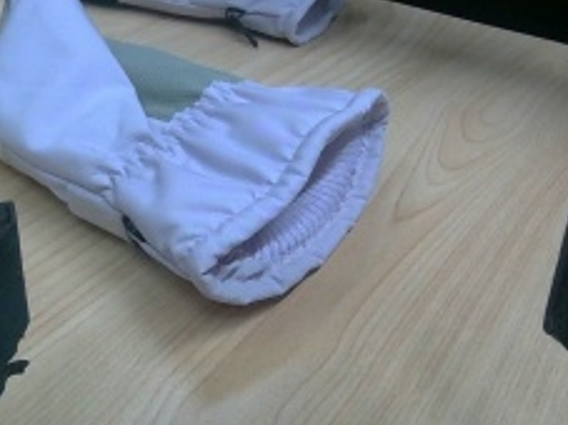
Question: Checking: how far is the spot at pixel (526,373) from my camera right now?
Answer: The camera is 16.1cm from the spot at pixel (526,373).

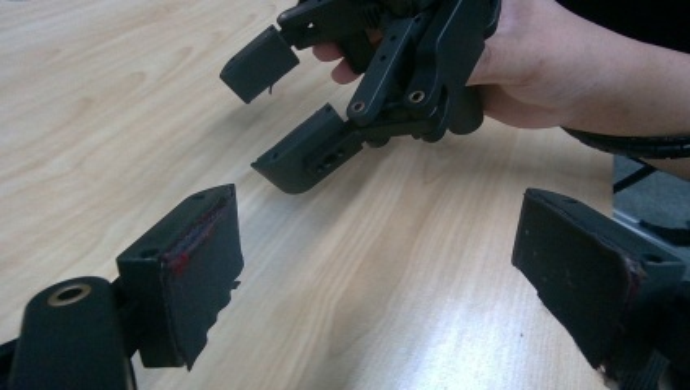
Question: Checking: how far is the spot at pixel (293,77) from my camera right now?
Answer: The camera is 29.3cm from the spot at pixel (293,77).

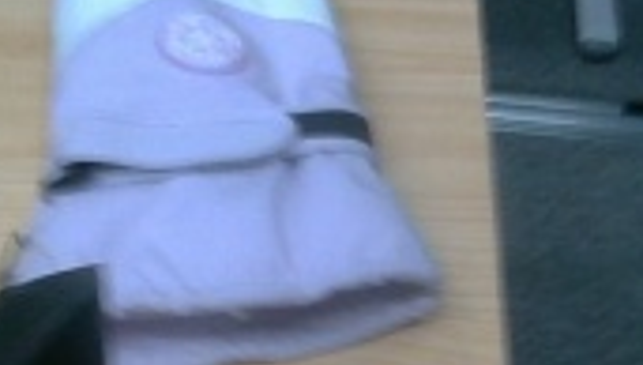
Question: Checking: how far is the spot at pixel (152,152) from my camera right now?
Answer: The camera is 24.3cm from the spot at pixel (152,152).

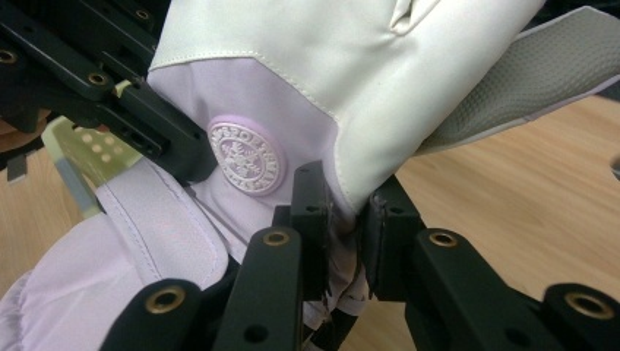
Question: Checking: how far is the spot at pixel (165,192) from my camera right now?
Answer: The camera is 11.2cm from the spot at pixel (165,192).

